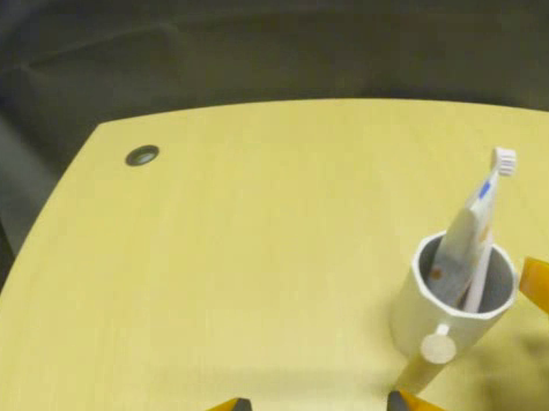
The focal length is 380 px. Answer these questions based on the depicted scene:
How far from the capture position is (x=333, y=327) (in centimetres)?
30.3

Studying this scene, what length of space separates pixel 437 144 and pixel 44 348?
1.976 ft

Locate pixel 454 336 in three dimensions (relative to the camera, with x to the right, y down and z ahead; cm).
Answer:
(12.2, 9.9, 21.2)

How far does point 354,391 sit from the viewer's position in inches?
9.95

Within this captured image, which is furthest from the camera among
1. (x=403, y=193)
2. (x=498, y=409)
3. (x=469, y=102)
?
(x=469, y=102)

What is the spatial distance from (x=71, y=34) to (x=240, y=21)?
1.044 ft

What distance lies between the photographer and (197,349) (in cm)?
29.6

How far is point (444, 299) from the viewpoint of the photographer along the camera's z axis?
232 millimetres

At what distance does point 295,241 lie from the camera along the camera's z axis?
386 mm

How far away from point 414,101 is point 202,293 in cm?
54.9

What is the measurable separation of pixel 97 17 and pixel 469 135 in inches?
26.93

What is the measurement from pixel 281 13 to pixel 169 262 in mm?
467

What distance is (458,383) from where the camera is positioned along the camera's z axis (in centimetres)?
24.4

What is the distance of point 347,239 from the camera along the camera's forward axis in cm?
38.3

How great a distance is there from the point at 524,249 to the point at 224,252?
0.341m

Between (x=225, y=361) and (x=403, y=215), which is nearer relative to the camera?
(x=225, y=361)

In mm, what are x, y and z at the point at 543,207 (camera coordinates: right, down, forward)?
(362, -9, 401)

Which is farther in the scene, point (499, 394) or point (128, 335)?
point (128, 335)

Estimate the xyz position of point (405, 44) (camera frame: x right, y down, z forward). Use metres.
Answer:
(0.213, -0.325, 0.550)

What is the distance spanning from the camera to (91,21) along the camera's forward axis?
51.8 centimetres

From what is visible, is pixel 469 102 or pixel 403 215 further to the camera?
pixel 469 102

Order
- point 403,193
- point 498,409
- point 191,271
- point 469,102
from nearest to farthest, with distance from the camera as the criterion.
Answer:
point 498,409 < point 191,271 < point 403,193 < point 469,102

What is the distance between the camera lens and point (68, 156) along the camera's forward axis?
0.731 metres
